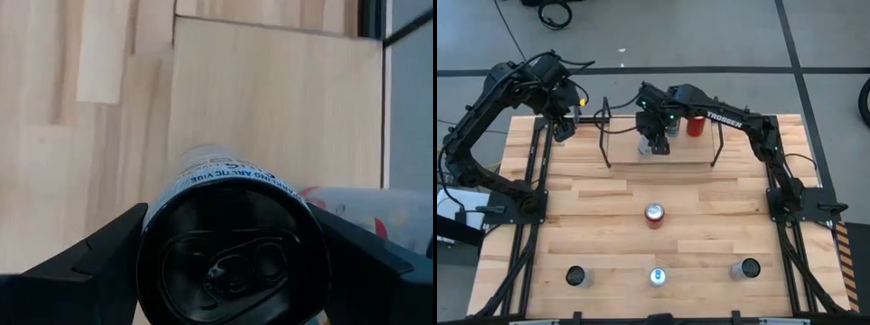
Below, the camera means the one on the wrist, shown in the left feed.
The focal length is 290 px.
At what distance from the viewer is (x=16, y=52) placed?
0.27m

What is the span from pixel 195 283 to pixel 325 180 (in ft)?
0.71

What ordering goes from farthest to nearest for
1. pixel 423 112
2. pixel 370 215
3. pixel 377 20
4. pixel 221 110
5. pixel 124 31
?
pixel 423 112, pixel 377 20, pixel 124 31, pixel 221 110, pixel 370 215

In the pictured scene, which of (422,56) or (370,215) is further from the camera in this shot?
(422,56)

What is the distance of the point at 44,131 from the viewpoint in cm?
27.3

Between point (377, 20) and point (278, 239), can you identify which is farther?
point (377, 20)

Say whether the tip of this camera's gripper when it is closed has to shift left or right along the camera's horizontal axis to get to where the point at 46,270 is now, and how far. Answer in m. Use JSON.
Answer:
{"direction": "left", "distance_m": 0.039}

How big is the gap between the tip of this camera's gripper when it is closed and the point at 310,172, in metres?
0.18

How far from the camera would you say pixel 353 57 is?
0.28 m

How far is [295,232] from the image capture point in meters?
0.08

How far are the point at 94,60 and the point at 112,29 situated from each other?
3.8cm

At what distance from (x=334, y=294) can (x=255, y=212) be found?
0.03 m

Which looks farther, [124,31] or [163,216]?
[124,31]

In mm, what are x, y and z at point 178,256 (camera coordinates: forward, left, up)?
(79, 10, -26)

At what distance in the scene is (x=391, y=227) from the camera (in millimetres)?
124

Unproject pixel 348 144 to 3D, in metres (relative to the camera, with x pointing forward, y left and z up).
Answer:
(0.274, -0.119, 0.016)

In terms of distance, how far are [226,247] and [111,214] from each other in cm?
22.6

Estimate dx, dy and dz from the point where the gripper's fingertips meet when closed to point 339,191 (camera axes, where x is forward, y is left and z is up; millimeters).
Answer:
(79, -73, 1)

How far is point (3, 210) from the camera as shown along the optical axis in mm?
262

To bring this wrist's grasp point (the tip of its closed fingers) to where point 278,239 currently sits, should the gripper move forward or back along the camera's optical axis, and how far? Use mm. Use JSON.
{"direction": "back", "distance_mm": 28}

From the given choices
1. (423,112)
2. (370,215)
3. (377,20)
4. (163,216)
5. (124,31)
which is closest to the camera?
(163,216)

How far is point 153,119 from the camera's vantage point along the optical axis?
29.1cm

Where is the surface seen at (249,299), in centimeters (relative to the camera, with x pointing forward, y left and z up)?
(8.0, -0.9, -3.7)

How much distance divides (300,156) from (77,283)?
0.24 metres

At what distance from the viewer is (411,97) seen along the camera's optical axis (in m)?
1.31

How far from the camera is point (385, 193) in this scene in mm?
150

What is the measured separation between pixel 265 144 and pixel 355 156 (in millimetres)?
86
